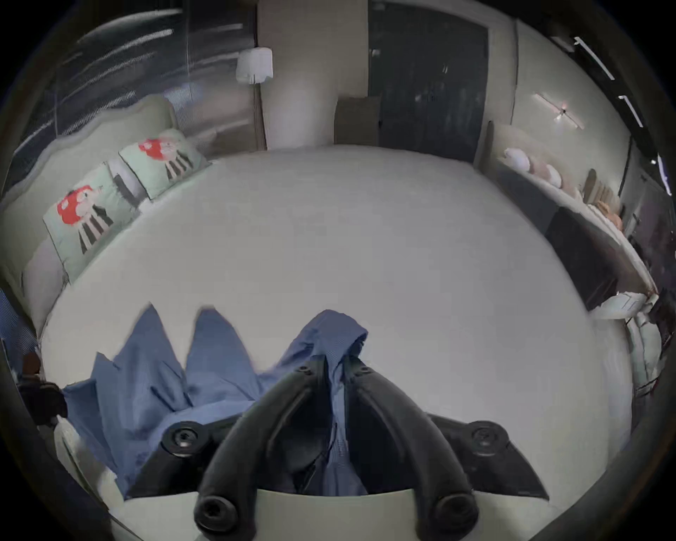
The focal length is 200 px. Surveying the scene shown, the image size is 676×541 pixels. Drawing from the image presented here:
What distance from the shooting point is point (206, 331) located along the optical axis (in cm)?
18.8

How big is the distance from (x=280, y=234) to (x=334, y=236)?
0.318 ft

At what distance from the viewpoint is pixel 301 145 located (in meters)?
2.225

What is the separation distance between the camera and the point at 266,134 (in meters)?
2.120

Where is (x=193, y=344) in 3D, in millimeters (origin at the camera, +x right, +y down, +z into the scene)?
(-161, 81, 175)

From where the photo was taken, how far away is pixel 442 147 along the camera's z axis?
6.570 ft

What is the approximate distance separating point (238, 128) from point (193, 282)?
236.5 centimetres

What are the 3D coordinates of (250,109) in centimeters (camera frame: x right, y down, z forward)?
(-107.3, -198.1, 175.3)

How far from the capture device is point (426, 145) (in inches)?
80.14

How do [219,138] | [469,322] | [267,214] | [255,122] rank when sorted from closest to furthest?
[469,322] < [267,214] < [219,138] < [255,122]

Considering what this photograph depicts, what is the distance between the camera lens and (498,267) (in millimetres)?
284

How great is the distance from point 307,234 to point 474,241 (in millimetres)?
323

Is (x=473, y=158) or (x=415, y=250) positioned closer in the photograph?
(x=415, y=250)

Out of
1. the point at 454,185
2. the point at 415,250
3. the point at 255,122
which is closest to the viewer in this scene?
the point at 415,250

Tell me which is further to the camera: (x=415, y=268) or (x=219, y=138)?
(x=219, y=138)

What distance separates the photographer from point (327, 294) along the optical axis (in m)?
0.252

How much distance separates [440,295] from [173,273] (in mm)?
435

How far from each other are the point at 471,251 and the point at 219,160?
1.371m

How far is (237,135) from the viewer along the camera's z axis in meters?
1.722

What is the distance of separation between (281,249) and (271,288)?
0.083 m

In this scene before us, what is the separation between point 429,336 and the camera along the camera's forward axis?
0.207 m

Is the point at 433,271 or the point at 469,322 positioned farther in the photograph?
the point at 433,271

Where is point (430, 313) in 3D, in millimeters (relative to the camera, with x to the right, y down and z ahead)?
(114, 52, 227)
